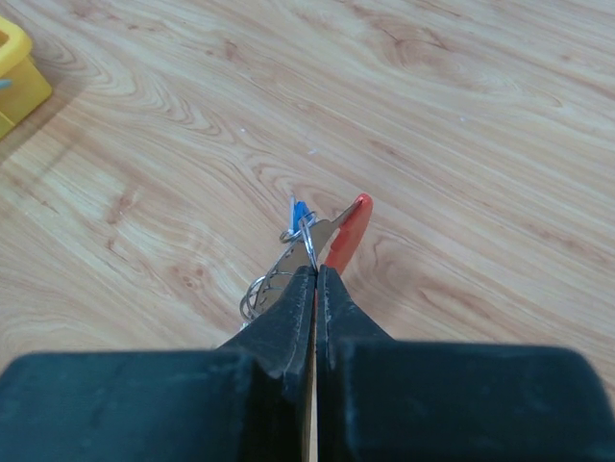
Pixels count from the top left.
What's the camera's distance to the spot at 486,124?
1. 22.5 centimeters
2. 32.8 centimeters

2

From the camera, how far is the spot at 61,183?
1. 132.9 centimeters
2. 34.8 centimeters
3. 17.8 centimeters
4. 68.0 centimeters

2

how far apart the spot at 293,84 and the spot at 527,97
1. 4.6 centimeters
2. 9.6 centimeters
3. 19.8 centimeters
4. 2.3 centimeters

3

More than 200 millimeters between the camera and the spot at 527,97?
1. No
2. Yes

2

